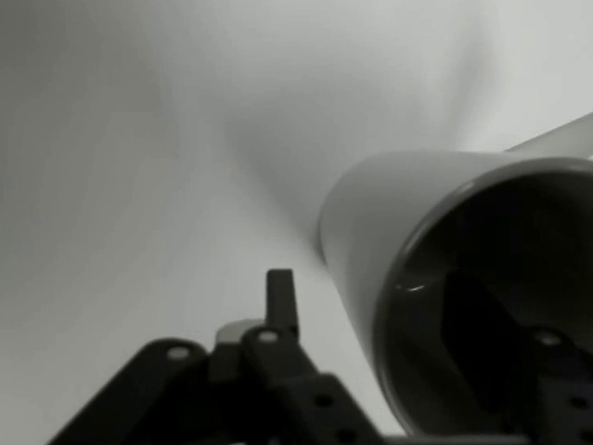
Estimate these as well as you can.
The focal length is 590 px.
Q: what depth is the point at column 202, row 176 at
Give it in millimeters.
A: 251 mm
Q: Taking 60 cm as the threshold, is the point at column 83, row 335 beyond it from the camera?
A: no
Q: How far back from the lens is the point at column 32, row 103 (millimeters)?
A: 236 mm
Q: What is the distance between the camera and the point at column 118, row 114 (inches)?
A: 9.5 in
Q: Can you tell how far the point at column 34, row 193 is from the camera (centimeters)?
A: 24.4 cm
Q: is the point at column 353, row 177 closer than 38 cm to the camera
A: yes
